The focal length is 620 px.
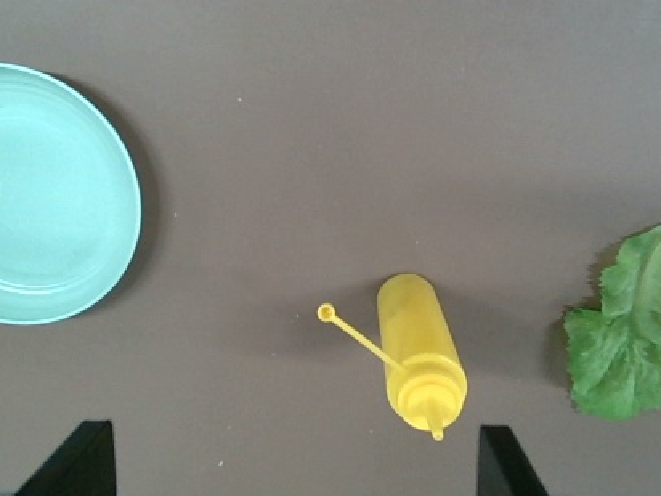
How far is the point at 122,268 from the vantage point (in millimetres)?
476

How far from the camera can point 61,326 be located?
51.9cm

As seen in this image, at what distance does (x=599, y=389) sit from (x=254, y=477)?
304 millimetres

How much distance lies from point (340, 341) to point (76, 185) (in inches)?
9.51

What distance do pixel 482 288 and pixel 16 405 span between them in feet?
1.334

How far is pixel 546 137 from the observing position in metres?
0.459

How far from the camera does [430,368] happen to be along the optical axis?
36.0cm

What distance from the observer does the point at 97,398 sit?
1.769 feet

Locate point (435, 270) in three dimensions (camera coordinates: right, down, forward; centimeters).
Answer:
(8.4, 1.7, 49.4)

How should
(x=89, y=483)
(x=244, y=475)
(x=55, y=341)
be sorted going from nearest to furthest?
1. (x=89, y=483)
2. (x=55, y=341)
3. (x=244, y=475)

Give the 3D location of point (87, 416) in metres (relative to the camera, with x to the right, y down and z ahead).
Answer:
(-0.209, 0.144, 0.544)

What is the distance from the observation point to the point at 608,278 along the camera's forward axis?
484 millimetres

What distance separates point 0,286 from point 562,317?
452 mm

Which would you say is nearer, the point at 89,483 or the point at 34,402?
the point at 89,483

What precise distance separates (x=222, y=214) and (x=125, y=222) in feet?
0.239

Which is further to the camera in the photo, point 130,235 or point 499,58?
point 130,235

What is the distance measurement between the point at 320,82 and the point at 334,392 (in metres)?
0.256

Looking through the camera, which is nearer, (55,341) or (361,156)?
(361,156)

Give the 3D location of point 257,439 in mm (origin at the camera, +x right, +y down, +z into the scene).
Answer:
(-63, 164, 547)

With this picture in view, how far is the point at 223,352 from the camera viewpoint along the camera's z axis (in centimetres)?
52.2

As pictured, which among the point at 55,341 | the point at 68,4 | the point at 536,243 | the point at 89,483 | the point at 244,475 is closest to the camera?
the point at 89,483

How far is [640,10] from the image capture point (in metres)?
0.428

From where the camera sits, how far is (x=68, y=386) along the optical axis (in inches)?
21.10
